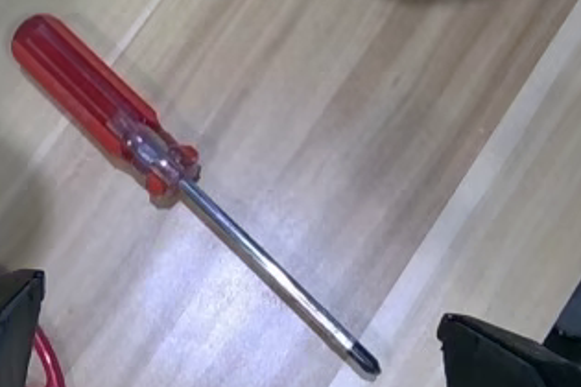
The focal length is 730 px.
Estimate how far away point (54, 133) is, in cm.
28.0
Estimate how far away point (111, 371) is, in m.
0.260
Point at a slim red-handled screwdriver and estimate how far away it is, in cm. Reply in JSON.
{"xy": [83, 85], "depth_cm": 26.8}
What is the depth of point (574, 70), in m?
0.253
